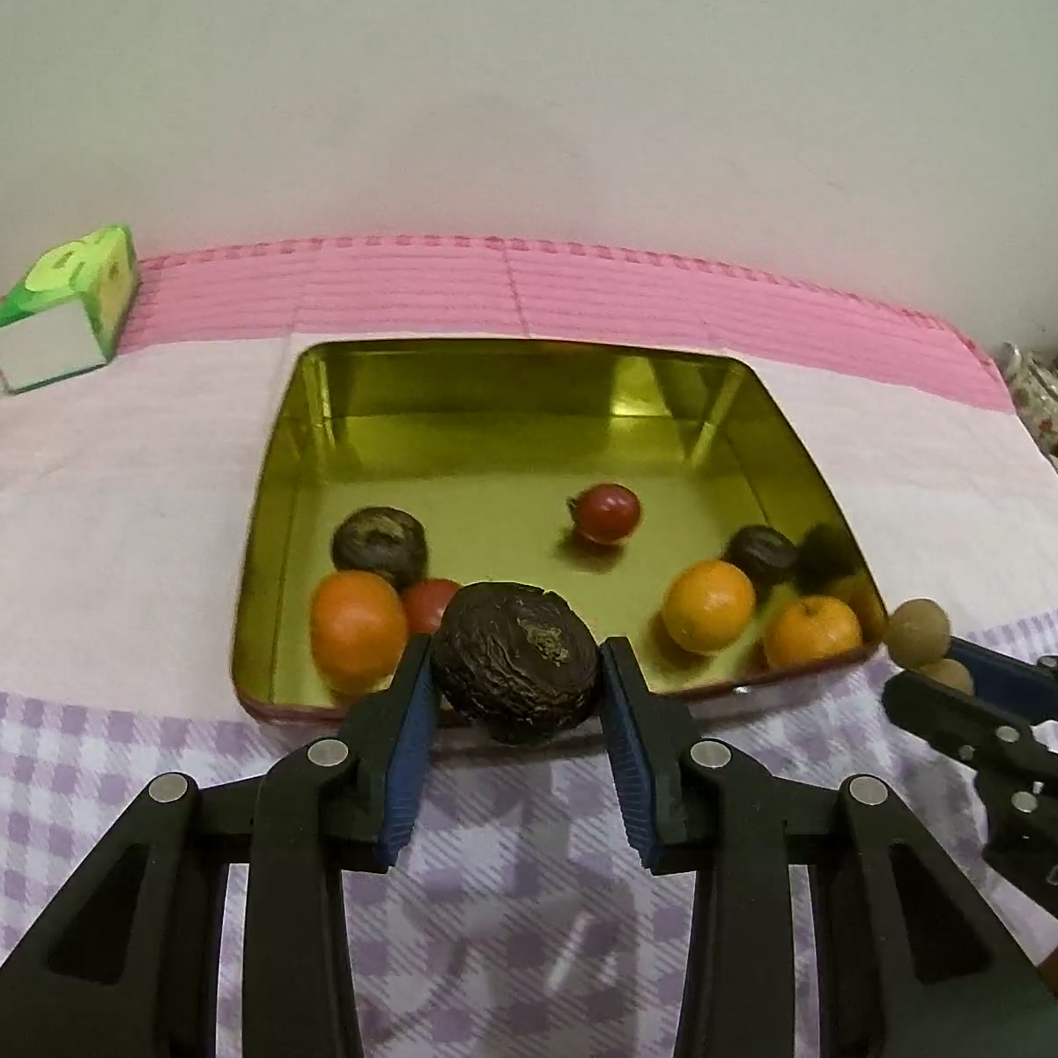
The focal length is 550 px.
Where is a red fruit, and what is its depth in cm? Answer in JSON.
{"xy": [609, 511], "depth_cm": 22.7}
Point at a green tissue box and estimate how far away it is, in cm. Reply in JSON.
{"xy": [70, 296], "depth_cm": 24.2}
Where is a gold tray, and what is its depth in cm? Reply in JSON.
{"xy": [477, 435], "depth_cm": 27.8}
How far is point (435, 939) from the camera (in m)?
0.13
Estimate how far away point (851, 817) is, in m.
0.06
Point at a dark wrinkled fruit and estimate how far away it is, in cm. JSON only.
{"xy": [511, 654], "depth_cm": 10.4}
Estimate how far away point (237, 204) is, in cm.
37.5
